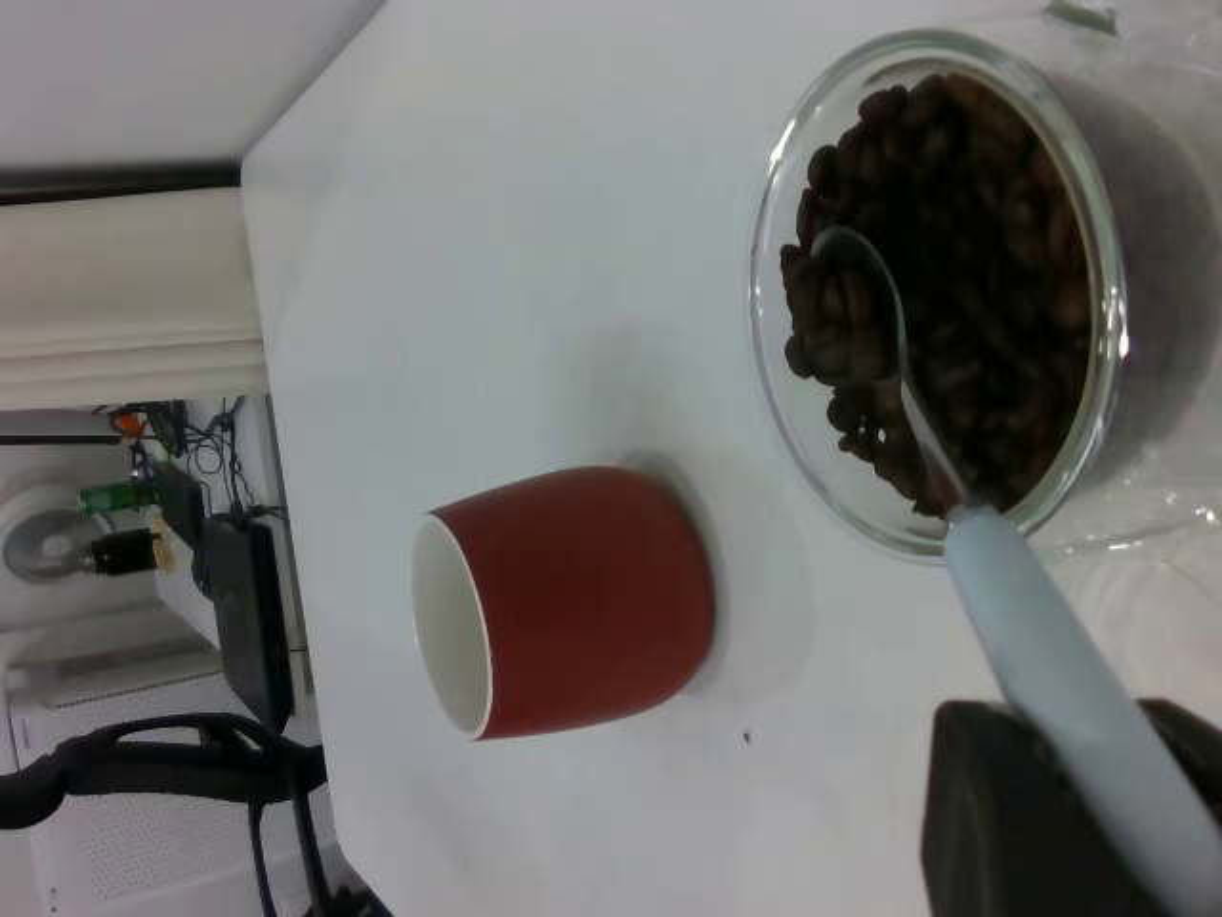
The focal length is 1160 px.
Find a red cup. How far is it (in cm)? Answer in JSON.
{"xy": [562, 587], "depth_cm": 37.9}
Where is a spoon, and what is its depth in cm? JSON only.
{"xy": [1142, 812], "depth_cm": 11.3}
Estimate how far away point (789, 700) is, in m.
0.38
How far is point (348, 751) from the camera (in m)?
0.95
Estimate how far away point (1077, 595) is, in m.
0.27
